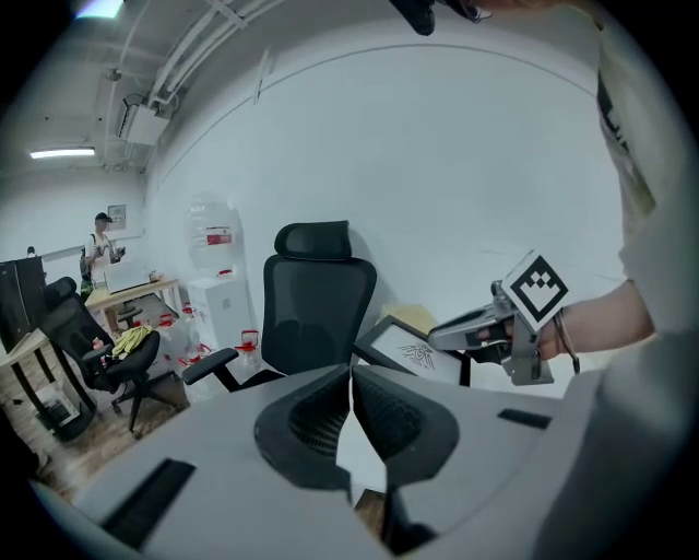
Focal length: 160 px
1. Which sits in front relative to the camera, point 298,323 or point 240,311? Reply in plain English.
Point 298,323 is nearer.
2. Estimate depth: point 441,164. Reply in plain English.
Looks like 520mm.
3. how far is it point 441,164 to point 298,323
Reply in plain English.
Looks like 890mm.
